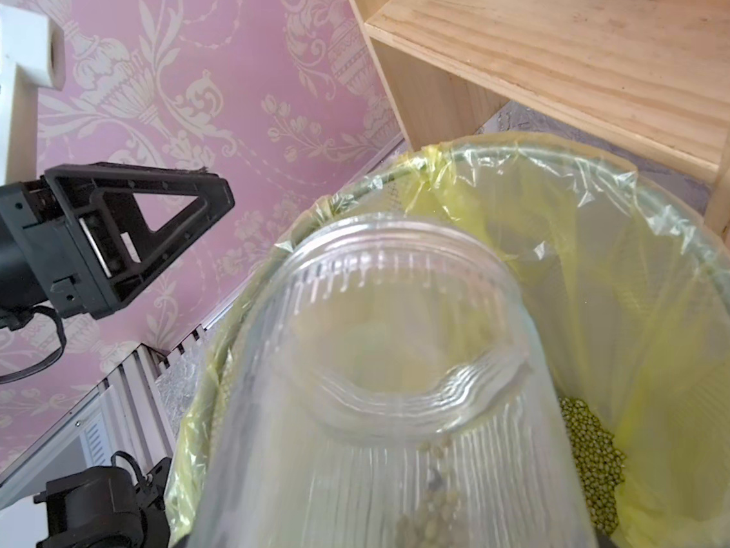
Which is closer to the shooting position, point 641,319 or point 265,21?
point 641,319

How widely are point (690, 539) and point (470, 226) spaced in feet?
0.55

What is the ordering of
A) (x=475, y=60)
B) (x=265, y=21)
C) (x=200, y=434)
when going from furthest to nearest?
(x=265, y=21), (x=475, y=60), (x=200, y=434)

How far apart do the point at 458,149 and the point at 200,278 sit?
22.66 inches

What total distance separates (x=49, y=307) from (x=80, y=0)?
1.225ft

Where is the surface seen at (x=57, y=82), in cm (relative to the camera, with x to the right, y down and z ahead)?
(-16.5, -9.4, 25.0)

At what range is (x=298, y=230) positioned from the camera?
248 mm

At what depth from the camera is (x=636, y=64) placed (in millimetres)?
291

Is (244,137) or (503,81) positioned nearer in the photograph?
(503,81)

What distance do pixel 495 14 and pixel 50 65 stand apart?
0.33 meters

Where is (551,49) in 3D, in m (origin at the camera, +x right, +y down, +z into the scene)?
(0.141, -0.156, 0.335)

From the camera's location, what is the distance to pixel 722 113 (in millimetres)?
243

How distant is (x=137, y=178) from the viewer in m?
0.22

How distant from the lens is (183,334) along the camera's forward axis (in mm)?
740

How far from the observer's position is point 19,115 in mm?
235

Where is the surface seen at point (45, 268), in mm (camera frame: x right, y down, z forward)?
(-155, -1, 220)

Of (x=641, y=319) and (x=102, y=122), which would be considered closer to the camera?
(x=641, y=319)

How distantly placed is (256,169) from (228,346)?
493 mm

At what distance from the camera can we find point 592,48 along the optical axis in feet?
1.04

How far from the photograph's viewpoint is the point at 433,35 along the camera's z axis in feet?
1.36

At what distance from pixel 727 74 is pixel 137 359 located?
0.75 m

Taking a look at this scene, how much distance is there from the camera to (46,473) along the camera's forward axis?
2.085 feet

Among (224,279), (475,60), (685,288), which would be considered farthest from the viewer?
(224,279)
